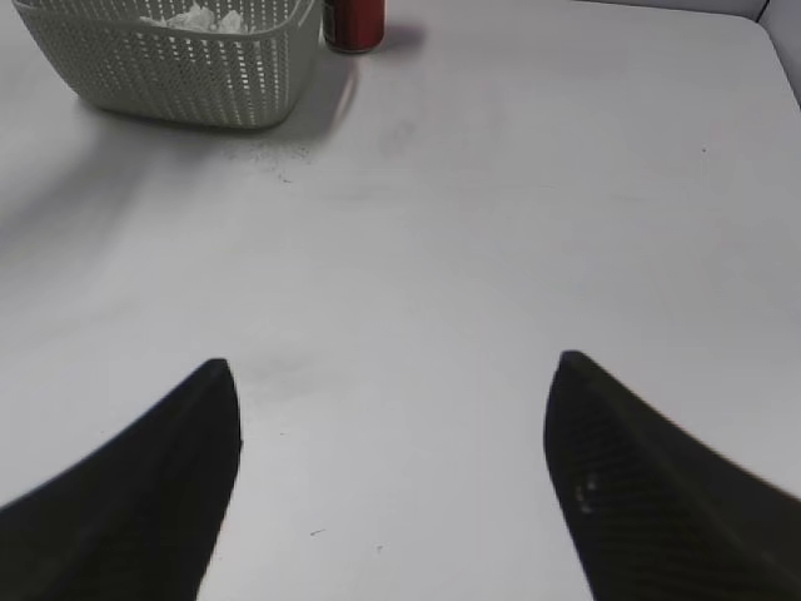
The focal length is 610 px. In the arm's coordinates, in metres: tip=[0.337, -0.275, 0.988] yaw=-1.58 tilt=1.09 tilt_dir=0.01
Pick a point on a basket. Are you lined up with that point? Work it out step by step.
Basket: pixel (188, 70)
Spot straight below the gripper: below the image
Gap right in the image ≈ -0.136 m
Gap up in the image ≈ 0.308 m
Image right, in the arm's axes = (cos(yaw), sin(yaw)) = (cos(-1.58), sin(-1.58)) = (-0.009, -1.000)
Image up, in the arm's axes = (-sin(yaw), cos(yaw)) = (1.000, -0.009)
Move = gap right × image right + gap up × image up = -0.136 × (-0.009, -1.000) + 0.308 × (1.000, -0.009) = (0.309, 0.133) m
Target = tip + move = (0.337, -0.275) + (0.309, 0.133) = (0.646, -0.142) m
Distance to move = √(0.309² + 0.133²) = 0.336 m
Lined up (within 0.02 m)? 0.336 ≥ 0.02, so no
